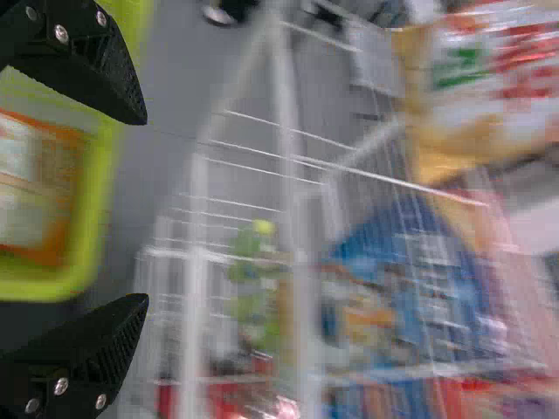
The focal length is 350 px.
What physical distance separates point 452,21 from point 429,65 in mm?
46

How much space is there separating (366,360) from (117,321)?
294 millimetres

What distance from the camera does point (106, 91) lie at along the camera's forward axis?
0.128 meters

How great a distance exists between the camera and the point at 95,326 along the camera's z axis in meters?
0.122

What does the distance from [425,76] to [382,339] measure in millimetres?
268

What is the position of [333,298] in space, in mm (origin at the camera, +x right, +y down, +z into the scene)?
(58, 106, 400)

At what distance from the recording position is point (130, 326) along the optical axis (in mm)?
133

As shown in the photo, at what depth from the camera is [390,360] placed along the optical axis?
1.129 feet

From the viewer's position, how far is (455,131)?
31.6 centimetres

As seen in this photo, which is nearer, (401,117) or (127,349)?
(127,349)

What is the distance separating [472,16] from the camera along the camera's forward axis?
0.318 meters

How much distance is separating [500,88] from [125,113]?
303 mm

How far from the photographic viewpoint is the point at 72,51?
0.353 ft

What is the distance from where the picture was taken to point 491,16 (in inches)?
12.24

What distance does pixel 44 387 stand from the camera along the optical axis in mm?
87

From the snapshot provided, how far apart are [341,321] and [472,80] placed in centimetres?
27.5

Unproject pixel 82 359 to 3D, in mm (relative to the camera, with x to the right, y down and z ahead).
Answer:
(-60, 45, 101)

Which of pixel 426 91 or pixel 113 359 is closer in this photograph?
pixel 113 359

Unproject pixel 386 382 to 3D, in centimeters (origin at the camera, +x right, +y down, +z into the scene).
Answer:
(10.2, 17.4, 33.7)

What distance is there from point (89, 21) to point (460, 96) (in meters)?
0.304

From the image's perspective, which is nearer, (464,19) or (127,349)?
(127,349)
